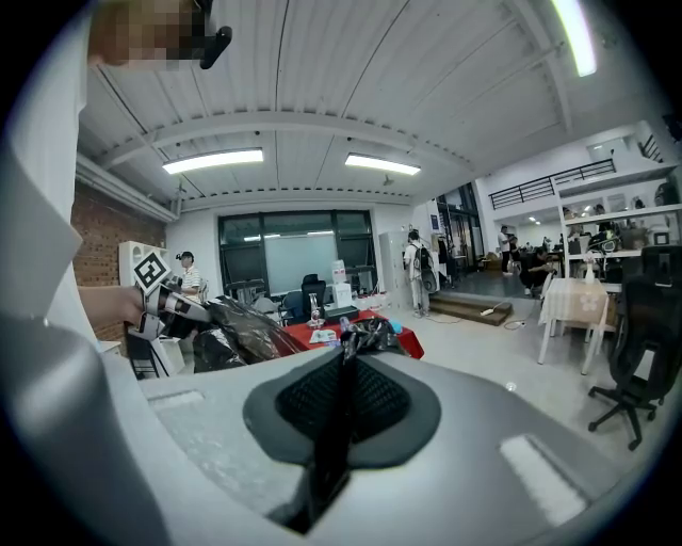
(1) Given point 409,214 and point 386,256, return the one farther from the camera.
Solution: Point 409,214.
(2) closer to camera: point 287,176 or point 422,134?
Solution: Point 422,134.
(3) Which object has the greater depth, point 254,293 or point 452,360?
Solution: Point 254,293.
